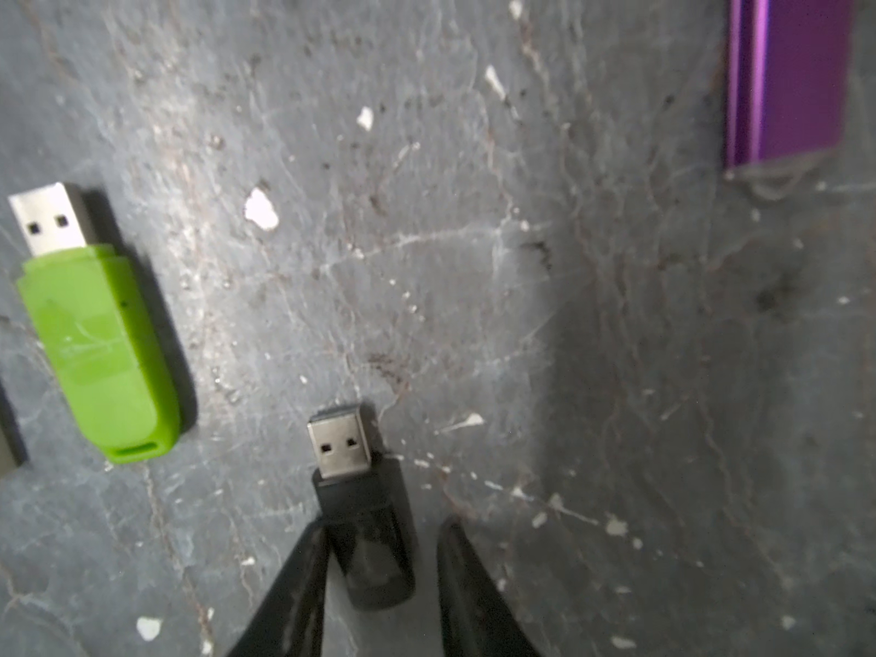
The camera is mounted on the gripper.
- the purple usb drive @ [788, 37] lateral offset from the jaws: 6.8 cm right.
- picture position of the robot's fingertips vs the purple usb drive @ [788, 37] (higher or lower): Lower.
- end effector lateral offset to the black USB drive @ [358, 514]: 0.8 cm left.
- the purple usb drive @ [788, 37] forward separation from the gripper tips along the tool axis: 1.6 cm.
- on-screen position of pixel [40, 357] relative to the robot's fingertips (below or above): Above.
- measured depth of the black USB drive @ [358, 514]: 8.9 cm.
